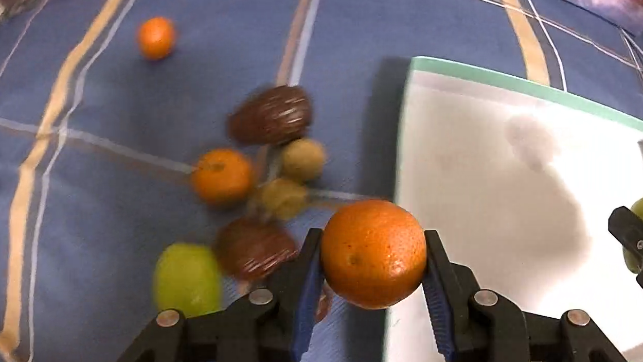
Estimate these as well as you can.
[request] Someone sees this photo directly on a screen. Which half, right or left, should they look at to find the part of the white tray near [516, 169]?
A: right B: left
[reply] A: right
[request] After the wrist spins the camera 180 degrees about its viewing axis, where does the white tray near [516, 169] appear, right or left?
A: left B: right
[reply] A: left
